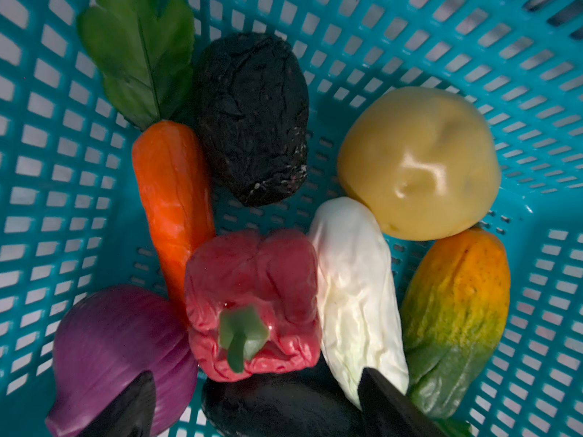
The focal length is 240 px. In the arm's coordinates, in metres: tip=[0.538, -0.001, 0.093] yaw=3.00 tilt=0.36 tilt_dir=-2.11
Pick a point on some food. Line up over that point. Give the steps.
Food: at (253, 298)
Spot straight below the gripper: (252, 368)
Error right in the image: about 0.001 m
Error up in the image: about 0.027 m
Image right, in the arm's axes = (cos(yaw), sin(yaw)) = (cos(3.00), sin(3.00)) = (-0.990, 0.141)
Image up, in the arm's axes = (-sin(yaw), cos(yaw)) = (-0.141, -0.990)
Move = error right * image right + error up * image up = 0.001 * (-0.990, 0.141) + 0.027 * (-0.141, -0.990) = (-0.005, -0.027) m
Goal = tip + move = (0.538, -0.001) + (-0.005, -0.027) = (0.533, -0.028) m
Distance to move = sqrt((-0.005)^2 + (-0.027)^2) = 0.027 m
Lined up already (within 0.02 m)? 0.027 >= 0.02, so no
